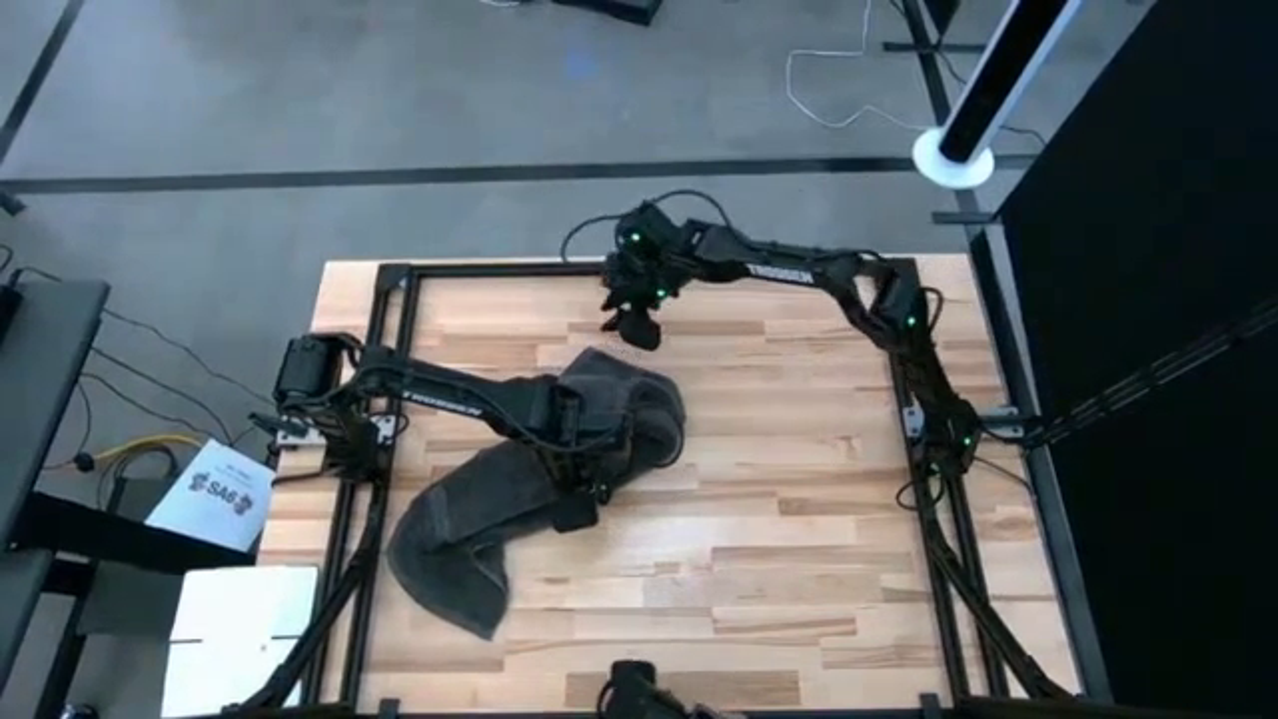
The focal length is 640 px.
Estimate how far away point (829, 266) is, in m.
0.76
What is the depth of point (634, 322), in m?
0.95
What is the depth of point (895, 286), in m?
0.77
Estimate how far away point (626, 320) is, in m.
0.95
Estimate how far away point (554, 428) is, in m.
0.75
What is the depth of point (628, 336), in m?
0.94
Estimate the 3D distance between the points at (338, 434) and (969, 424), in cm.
87.0
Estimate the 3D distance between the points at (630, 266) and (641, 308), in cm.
6.9
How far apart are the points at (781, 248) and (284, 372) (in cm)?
59.8
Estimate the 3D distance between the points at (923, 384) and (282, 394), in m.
0.78
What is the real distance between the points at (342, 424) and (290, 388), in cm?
14.6
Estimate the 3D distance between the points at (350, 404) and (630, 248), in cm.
50.8
